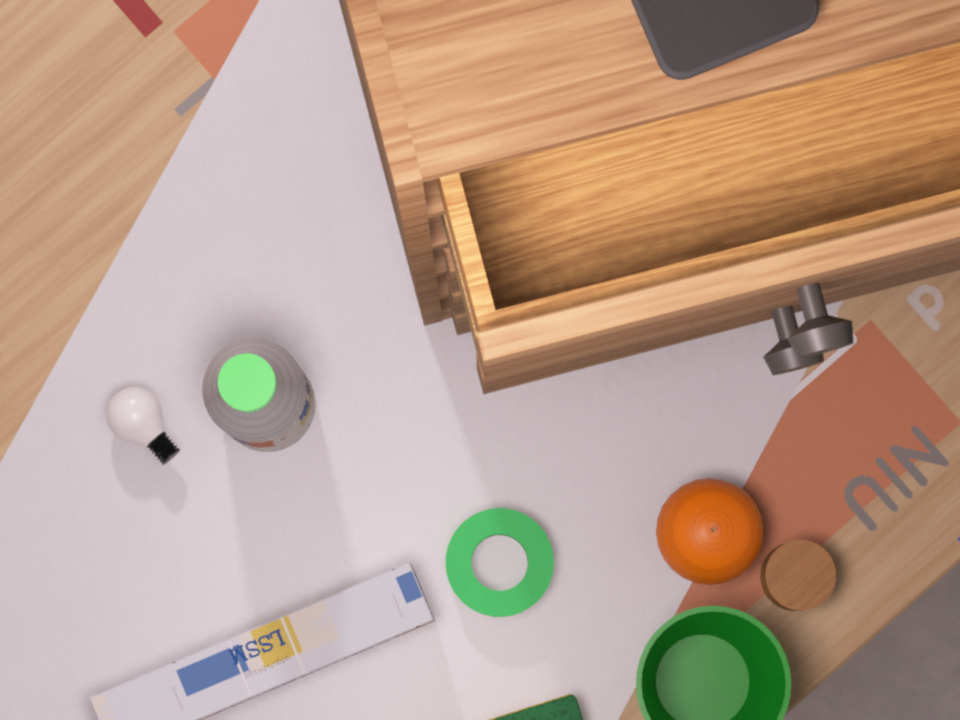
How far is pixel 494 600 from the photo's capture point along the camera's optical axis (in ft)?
5.601

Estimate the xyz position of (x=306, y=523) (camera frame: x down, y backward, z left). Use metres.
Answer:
(0.094, -1.730, 0.099)

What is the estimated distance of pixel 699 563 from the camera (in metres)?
1.678

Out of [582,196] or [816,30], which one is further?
[582,196]

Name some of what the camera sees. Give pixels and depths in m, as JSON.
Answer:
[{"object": "box", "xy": [273, 652], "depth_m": 1.676}]

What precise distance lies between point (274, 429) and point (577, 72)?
0.470 m

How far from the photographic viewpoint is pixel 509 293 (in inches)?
51.23

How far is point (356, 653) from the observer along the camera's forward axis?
1691 mm

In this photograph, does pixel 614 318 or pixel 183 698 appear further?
pixel 183 698

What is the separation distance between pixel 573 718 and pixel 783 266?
0.539 meters

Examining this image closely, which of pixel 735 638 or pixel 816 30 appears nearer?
pixel 816 30

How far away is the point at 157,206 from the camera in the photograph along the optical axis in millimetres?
1747

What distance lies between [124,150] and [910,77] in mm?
591

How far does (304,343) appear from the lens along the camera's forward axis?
1740 millimetres

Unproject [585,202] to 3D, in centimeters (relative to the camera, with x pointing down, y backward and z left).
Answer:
(-6.8, -130.5, -4.5)

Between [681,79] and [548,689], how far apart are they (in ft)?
1.970

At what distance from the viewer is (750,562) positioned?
1691 mm

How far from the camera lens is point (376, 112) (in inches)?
47.40
